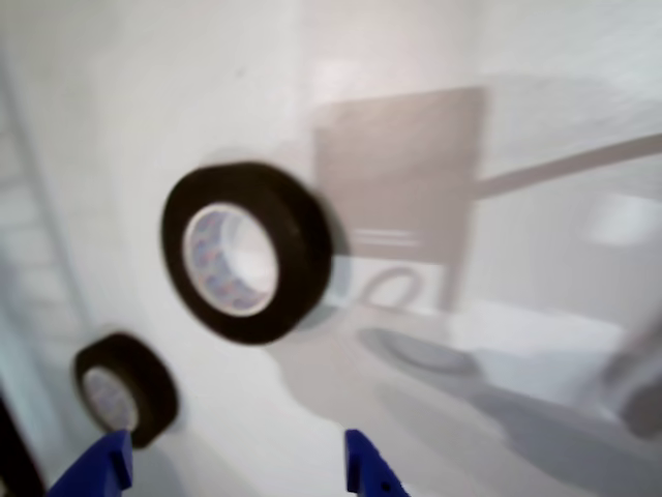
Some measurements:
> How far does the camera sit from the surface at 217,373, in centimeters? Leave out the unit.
18.8
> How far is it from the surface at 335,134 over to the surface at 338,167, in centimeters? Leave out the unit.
1.0
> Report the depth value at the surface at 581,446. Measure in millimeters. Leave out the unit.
110
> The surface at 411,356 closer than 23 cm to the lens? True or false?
true
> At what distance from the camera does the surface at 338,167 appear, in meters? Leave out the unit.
0.112
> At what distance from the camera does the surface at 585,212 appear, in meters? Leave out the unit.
0.086
